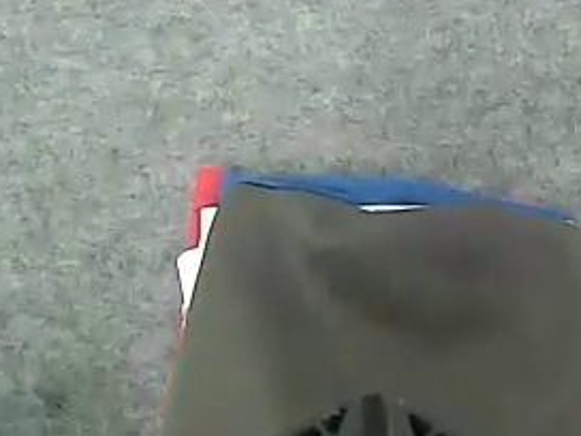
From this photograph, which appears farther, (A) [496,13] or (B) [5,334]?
(A) [496,13]

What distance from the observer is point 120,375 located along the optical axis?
0.365m

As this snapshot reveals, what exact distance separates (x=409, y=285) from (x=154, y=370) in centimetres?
11.0

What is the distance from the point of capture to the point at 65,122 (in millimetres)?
406

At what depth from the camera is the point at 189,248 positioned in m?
0.387

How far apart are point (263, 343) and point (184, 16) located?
0.570 feet

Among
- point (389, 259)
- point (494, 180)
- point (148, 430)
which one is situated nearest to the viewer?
point (389, 259)

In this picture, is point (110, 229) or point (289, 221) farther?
point (110, 229)

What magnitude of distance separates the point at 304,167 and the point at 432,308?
118 mm

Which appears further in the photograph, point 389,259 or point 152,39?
point 152,39

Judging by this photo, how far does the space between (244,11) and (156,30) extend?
3.8 cm

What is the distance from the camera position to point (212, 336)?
1.045 ft

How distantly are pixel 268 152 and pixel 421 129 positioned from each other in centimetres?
6.7

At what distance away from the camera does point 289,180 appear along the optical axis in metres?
0.363

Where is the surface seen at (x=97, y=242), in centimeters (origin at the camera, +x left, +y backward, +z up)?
(7.3, -38.6, -1.0)

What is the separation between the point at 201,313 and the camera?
0.323 metres

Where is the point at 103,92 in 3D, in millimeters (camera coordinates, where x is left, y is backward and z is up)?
(74, -412, 50)

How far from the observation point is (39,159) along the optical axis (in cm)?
39.8

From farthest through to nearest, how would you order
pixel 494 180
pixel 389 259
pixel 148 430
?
pixel 494 180 → pixel 148 430 → pixel 389 259

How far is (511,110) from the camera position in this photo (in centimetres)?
42.5

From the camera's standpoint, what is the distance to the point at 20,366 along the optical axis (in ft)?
1.198

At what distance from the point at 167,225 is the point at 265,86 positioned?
2.95 inches

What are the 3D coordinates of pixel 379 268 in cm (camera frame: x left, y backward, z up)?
(-2.8, -31.2, -1.6)
